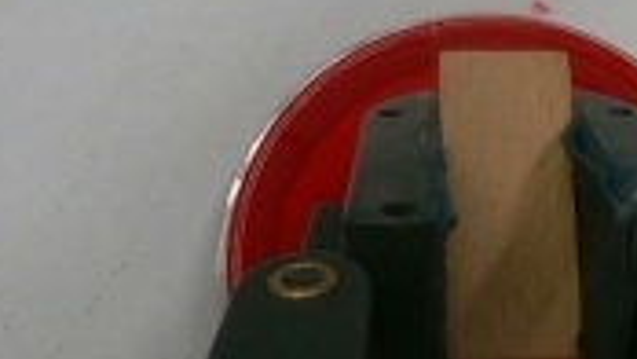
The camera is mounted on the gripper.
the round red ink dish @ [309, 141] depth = 128 mm
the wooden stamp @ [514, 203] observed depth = 97 mm
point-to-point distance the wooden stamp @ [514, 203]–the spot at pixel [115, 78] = 84 mm
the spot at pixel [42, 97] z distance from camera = 154 mm
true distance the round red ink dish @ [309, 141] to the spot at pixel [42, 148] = 52 mm
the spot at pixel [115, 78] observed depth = 153 mm
